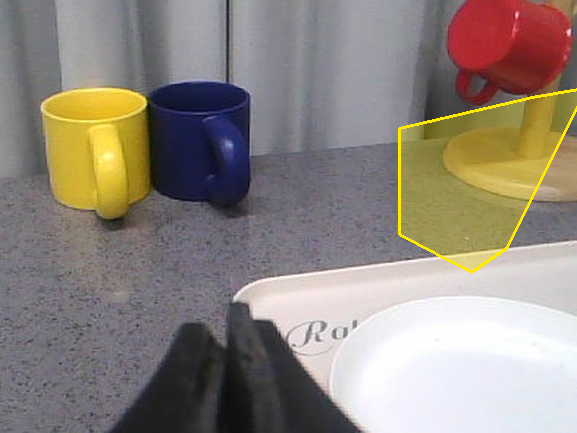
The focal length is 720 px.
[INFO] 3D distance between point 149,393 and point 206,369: 0.011m
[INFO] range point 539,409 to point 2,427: 0.284m
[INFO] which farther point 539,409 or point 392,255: point 392,255
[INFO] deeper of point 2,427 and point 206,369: point 2,427
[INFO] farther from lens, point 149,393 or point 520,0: point 520,0
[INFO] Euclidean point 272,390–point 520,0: 0.537m
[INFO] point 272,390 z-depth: 0.093m
